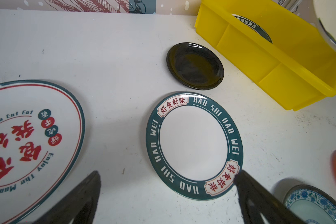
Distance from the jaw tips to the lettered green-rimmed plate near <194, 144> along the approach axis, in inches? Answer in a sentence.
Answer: The lettered green-rimmed plate near <194, 144> lies ahead of the gripper tips, along the gripper axis, by 5 in.
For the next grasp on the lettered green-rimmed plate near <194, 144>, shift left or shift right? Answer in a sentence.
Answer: For alignment with the lettered green-rimmed plate near <194, 144>, the direction of travel is right.
